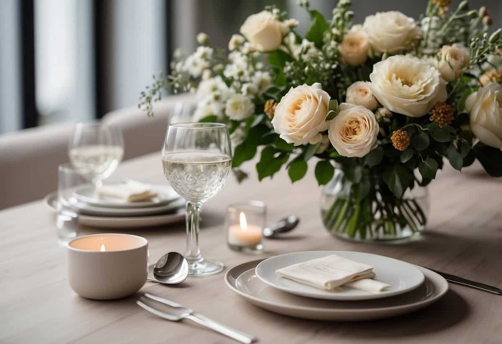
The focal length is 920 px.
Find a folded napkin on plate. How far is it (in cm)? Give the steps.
Position in the image: (333, 274)
Opposite edges: (276, 270), (389, 285)
Size in pixels = √((389 - 276)² + (285 - 270)²) = 114 px
Physical size ≈ 13.5 cm
Depth = focal length × physical size / size in pixels = 920 × 13.5 / 114 = 108.9 cm
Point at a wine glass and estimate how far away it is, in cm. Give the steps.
Position in the image: (196, 177)
Opposite edges: (195, 123), (198, 275)
Size in pixels = √((198 - 195)² + (275 - 123)²) = 152 px
Physical size ≈ 20.0 cm
Depth = focal length × physical size / size in pixels = 920 × 20.0 / 152 = 121.1 cm
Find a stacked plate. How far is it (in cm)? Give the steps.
Position in the image: (339, 301)
Opposite edges: (228, 285), (446, 291)
Size in pixels = √((446 - 228)² + (291 - 285)²) = 218 px
Physical size ≈ 25.8 cm
Depth = focal length × physical size / size in pixels = 920 × 25.8 / 218 = 108.9 cm
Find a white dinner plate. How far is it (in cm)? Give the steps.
Position in the image: (327, 307)
Opposite edges: (226, 283), (437, 300)
Size in pixels = √((437 - 226)² + (300 - 283)²) = 212 px
Physical size ≈ 24.6 cm
Depth = focal length × physical size / size in pixels = 920 × 24.6 / 212 = 106.8 cm
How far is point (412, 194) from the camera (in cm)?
143.5
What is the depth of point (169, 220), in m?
1.474
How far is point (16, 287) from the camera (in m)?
1.181
